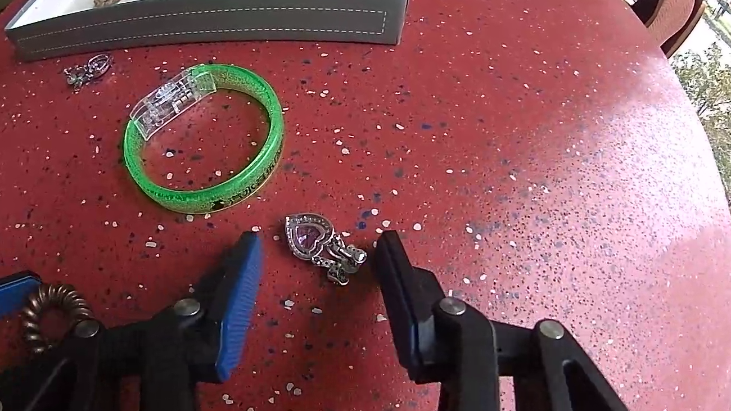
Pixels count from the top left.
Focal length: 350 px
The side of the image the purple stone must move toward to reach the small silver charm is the left.
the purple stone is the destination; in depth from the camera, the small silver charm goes closer
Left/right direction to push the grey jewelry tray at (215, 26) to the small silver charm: left.
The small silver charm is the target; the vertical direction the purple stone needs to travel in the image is up.
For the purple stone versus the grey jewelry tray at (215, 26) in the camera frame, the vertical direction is down.
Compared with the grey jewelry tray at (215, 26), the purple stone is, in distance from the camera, closer.
